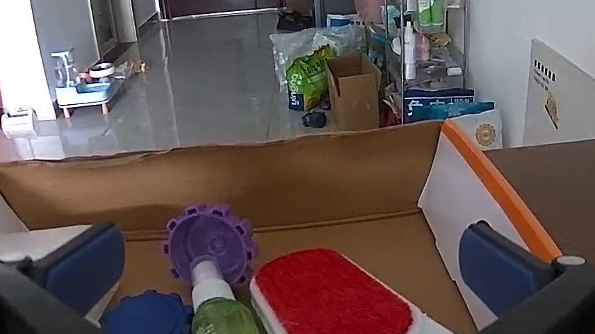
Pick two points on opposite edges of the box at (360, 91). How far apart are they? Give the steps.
Real size: about 20.0 cm
Endpoints: (330, 93), (379, 91)
Size in the image = sqrt((379 - 330)^2 + (93 - 91)^2) = 49 px
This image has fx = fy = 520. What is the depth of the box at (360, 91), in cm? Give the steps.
Distance from the camera = focal length * real size / size in the image = 520 * 20.0 / 49 = 212.2 cm
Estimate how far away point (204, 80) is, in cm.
304.1
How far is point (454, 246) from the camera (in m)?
0.283
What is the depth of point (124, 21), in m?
3.755
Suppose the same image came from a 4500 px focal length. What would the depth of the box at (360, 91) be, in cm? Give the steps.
Distance from the camera = focal length * real size / size in the image = 4500 * 20.0 / 49 = 1836.7 cm
